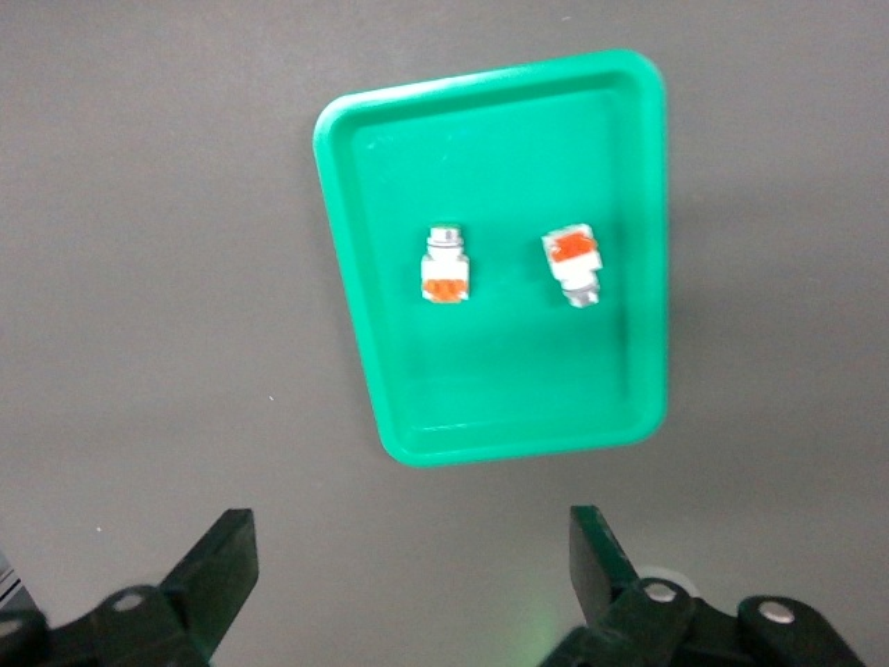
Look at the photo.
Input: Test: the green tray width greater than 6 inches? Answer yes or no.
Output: Yes.
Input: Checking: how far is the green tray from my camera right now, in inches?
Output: Approximately 17 inches.
